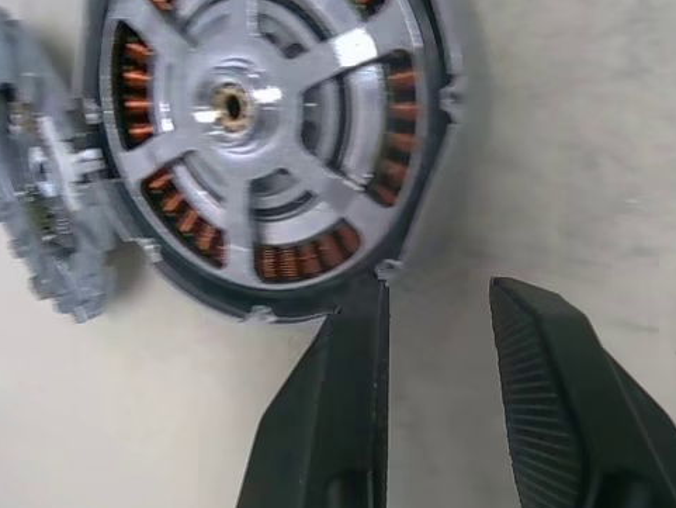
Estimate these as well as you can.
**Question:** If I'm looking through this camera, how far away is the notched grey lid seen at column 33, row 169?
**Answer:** ~159 mm.

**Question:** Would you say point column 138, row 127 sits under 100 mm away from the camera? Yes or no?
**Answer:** No.

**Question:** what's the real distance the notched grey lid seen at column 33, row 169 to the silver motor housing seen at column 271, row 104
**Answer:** ~88 mm.

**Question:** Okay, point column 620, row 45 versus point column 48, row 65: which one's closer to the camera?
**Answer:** Point column 620, row 45.

